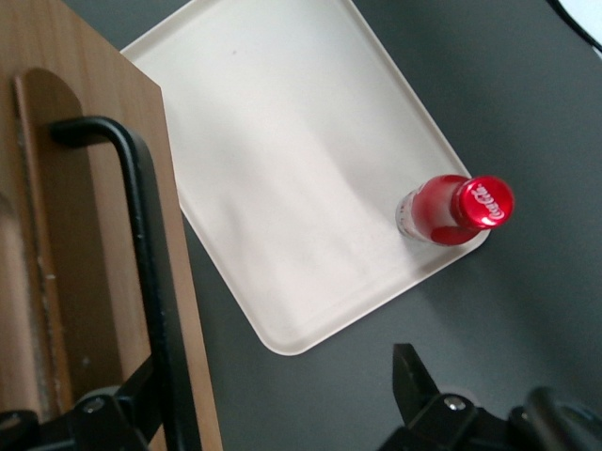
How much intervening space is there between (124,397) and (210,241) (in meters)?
0.300

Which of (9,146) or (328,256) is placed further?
(328,256)

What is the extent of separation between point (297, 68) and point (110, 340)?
333mm

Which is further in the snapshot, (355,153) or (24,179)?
(355,153)

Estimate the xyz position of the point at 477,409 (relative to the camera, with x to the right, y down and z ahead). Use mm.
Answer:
(45, 48, 95)

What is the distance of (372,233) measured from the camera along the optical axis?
380mm

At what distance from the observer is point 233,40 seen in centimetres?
39.7

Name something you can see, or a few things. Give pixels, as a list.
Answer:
- thin black wire handle (141, 235)

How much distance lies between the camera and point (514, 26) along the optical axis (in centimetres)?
36.4

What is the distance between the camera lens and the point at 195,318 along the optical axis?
220 mm

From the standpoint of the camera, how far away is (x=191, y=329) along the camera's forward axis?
212 millimetres

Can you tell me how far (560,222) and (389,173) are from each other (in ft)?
0.576

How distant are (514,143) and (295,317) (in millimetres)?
288

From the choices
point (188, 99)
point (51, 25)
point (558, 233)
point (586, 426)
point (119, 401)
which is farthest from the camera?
point (188, 99)

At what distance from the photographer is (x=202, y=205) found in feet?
1.315

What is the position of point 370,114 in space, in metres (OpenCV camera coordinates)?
(0.068, -0.118, 0.380)

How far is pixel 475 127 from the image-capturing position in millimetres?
368

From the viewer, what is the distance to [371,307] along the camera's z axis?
38.0cm
